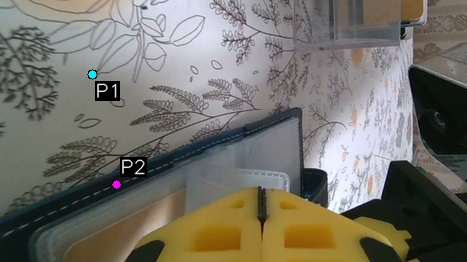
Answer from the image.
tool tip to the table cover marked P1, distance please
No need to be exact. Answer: Distance is 6 cm.
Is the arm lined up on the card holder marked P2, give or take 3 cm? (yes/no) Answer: no
